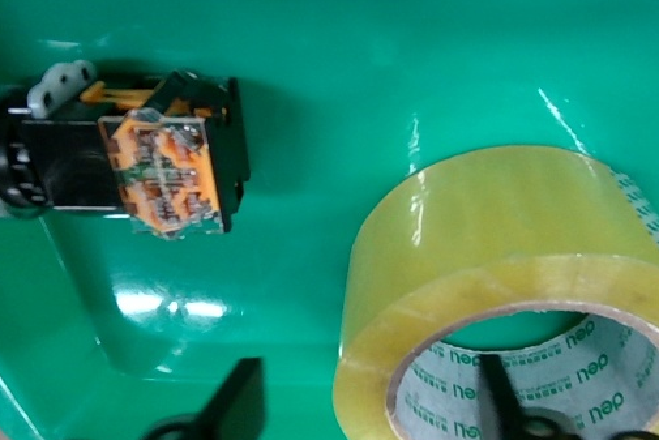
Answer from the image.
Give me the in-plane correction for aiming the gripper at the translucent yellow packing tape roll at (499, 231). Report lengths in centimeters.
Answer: 3.3 cm to the right, 5.5 cm up
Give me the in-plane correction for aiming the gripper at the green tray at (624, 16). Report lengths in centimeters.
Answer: 6.7 cm to the right, 10.8 cm up
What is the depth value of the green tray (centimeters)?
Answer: 12.9 cm
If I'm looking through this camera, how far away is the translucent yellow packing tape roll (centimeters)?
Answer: 12.2 cm
